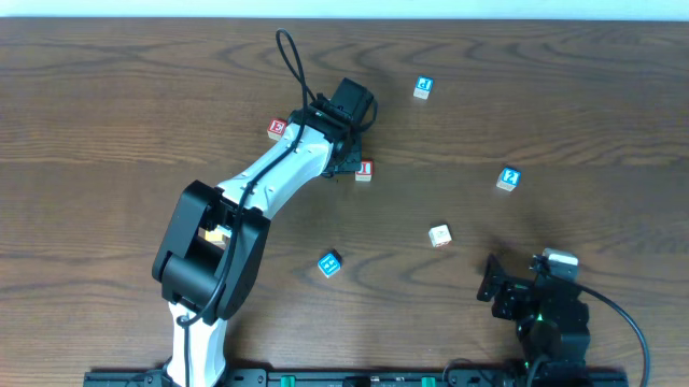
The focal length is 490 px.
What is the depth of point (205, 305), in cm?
50.7
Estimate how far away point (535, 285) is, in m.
0.725
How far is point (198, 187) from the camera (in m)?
0.500
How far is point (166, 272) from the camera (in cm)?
50.9
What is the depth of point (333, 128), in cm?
64.5
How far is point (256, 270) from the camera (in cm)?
53.5
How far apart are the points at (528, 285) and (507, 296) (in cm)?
3.4
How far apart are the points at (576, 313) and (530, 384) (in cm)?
10.8
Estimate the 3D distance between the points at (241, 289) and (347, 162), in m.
0.366
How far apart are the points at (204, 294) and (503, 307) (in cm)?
45.3
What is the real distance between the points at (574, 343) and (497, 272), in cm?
16.7
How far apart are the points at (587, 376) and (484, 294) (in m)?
0.177
